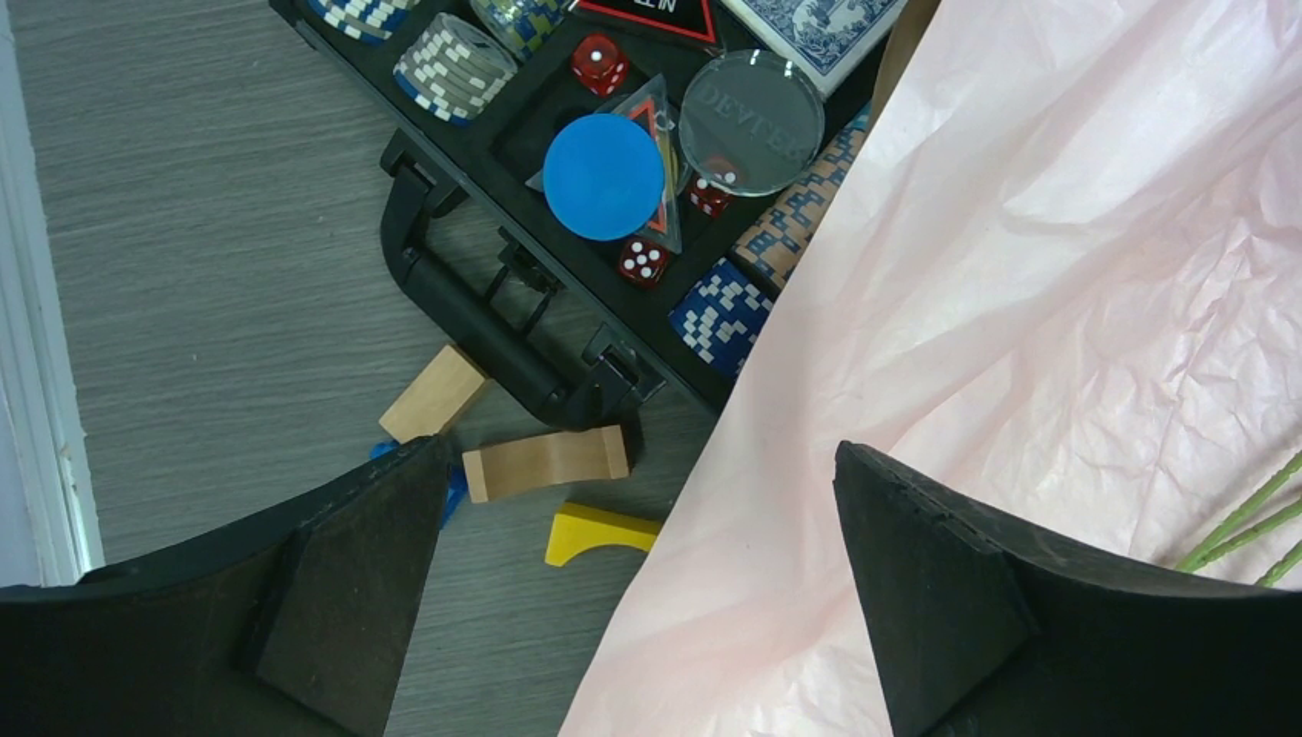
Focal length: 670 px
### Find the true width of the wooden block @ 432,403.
About 0.026 m

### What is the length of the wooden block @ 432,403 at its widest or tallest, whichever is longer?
About 0.051 m

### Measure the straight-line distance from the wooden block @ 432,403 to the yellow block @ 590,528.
About 0.094 m

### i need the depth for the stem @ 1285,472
About 0.309 m

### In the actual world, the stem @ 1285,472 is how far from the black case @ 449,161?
About 0.407 m

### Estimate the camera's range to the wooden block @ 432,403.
About 0.309 m

